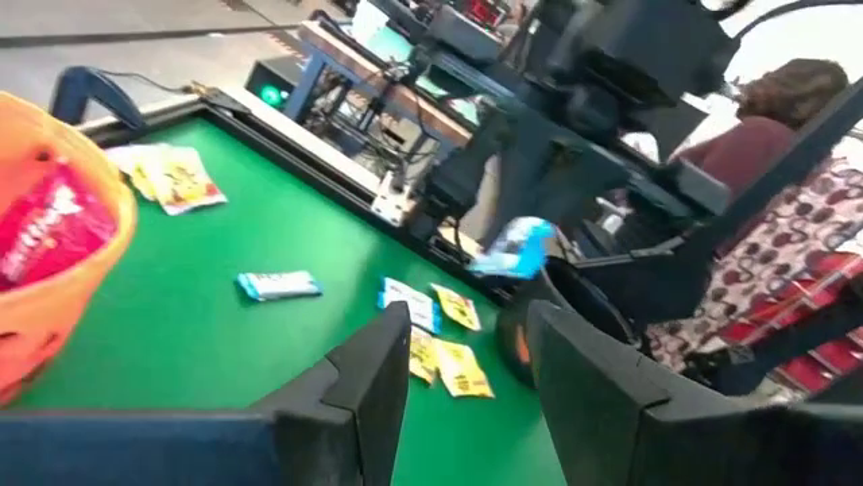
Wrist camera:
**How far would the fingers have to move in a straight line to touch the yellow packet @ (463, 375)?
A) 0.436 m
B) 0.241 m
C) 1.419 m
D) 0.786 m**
A

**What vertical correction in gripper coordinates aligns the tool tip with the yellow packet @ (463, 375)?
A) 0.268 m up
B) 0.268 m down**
B

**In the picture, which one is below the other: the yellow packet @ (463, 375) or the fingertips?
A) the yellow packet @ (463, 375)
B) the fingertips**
A

